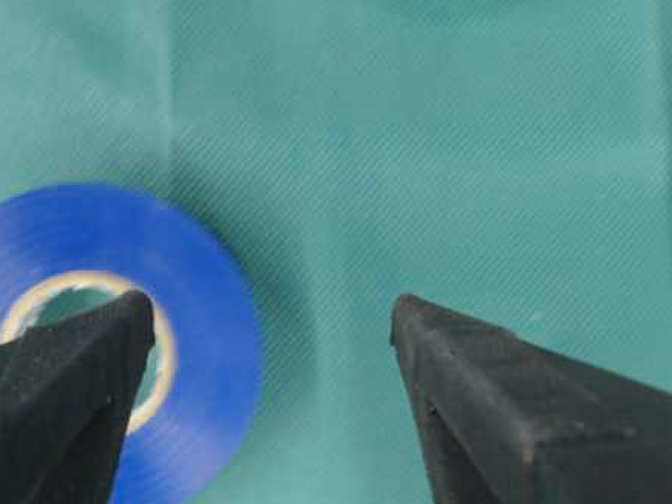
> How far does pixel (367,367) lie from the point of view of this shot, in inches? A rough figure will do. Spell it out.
nine inches
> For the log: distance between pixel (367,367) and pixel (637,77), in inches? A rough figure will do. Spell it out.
four inches
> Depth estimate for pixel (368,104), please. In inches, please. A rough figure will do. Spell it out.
nine inches
